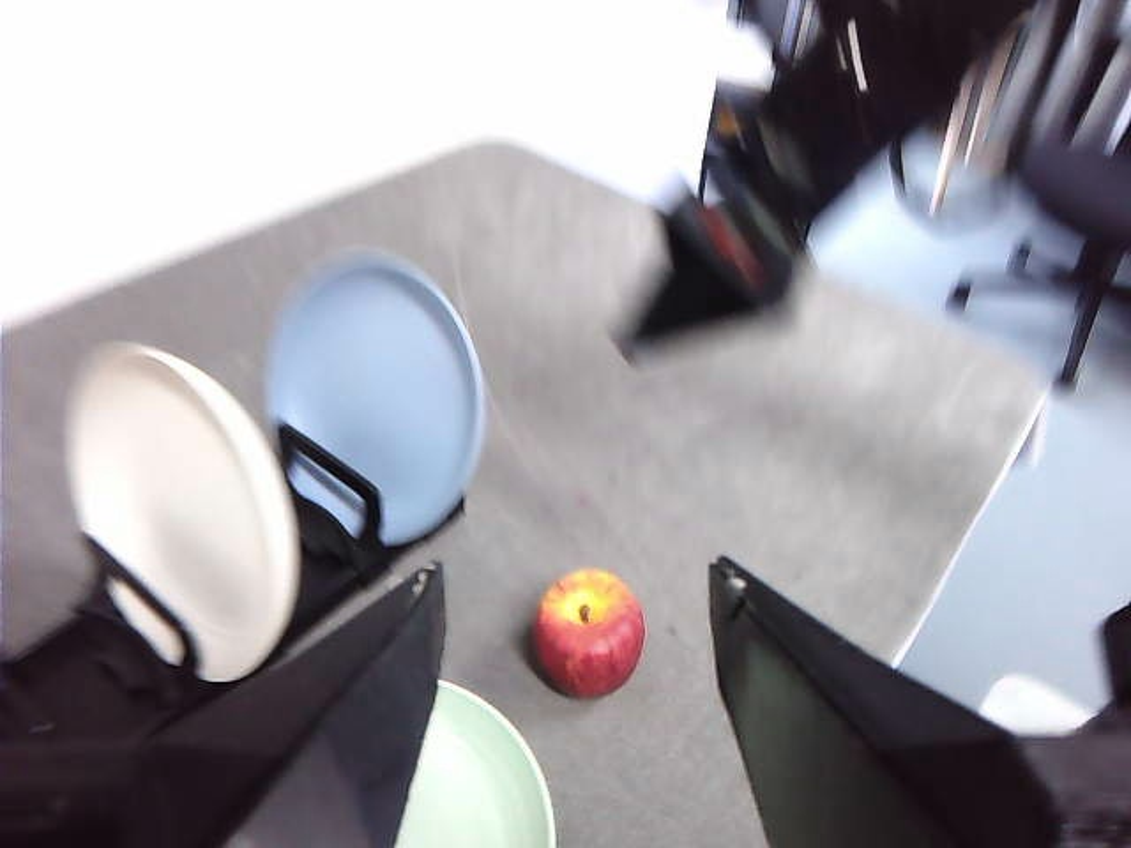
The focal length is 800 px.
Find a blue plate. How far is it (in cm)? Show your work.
Location: (375, 371)
Edges: (301, 294), (469, 481)
Span in pixels = √((469 − 301)² + (481 − 294)²) = 251 px
Physical span ≈ 18.6 cm
Depth = focal length × physical span / span in pixels = 800 × 18.6 / 251 = 59.3 cm
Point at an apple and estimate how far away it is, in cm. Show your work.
Location: (591, 619)
Edges: (561, 578), (615, 687)
Span in pixels = √((615 − 561)² + (687 − 578)²) = 122 px
Physical span ≈ 7.8 cm
Depth = focal length × physical span / span in pixels = 800 × 7.8 / 122 = 51.1 cm
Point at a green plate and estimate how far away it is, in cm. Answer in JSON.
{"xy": [478, 794], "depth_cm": 47.0}
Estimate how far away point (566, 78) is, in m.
1.18
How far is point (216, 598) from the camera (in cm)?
50.0
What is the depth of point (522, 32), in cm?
107.0
